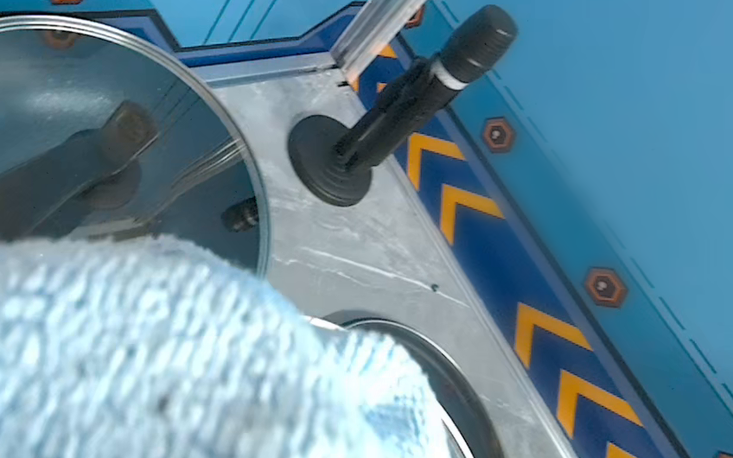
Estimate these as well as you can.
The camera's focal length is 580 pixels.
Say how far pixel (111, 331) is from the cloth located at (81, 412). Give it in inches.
Around 0.3 in
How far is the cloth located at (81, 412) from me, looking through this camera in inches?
Around 2.5 in
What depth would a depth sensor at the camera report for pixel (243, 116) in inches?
Around 25.9 in
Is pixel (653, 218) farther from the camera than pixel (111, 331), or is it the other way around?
Pixel (653, 218)
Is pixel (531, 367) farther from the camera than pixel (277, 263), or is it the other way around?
Pixel (531, 367)
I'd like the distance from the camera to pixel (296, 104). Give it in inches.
Around 28.4 in
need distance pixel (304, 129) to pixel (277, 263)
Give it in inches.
Around 6.7 in
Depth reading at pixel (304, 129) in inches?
Around 27.1 in
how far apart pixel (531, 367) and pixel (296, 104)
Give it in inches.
Around 17.1 in
